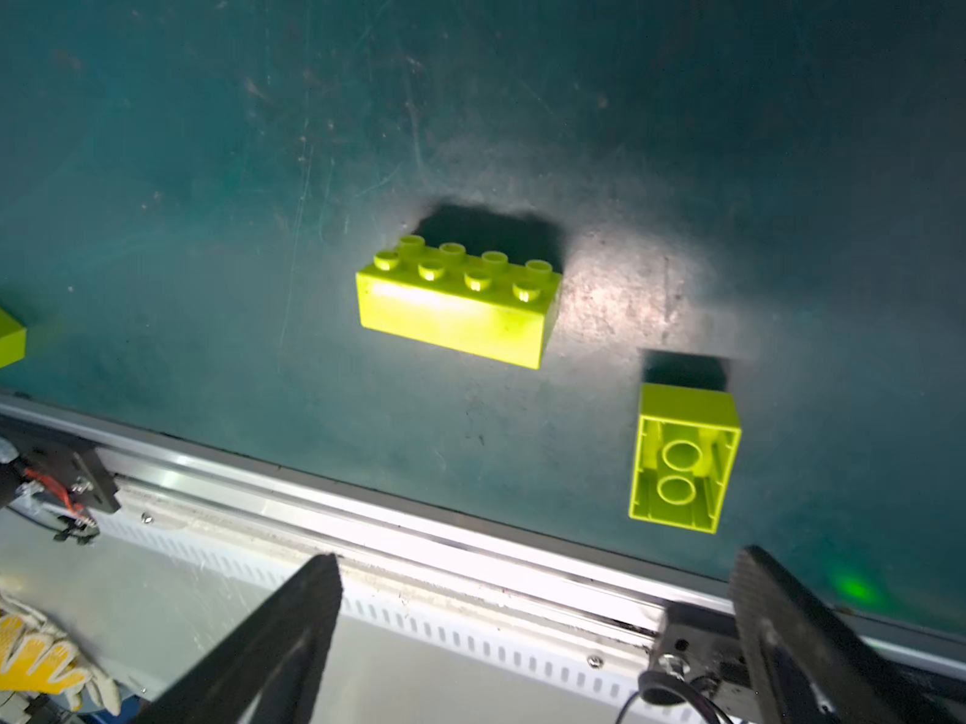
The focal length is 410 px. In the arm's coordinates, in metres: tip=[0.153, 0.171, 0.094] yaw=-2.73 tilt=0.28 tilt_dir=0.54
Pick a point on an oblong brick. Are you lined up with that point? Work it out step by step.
Oblong brick: pixel (459, 305)
Where the gripper would land: (573, 369)
Offset right in the image ~ -0.032 m
Offset up in the image ~ 0.037 m
Image right, in the arm's axes = (cos(yaw), sin(yaw)) = (cos(-2.73), sin(-2.73)) = (-0.916, -0.400)
Image up, in the arm's axes = (-sin(yaw), cos(yaw)) = (0.400, -0.916)
Move = offset right * image right + offset up * image up = -0.032 * (-0.916, -0.400) + 0.037 * (0.400, -0.916) = (0.044, -0.021) m
Goal = tip + move = (0.153, 0.171) + (0.044, -0.021) = (0.197, 0.150) m
Length of the move = sqrt(0.044**2 + (-0.021)**2) = 0.049 m
Lined up (within 0.02 m)? 0.049 >= 0.02, so no
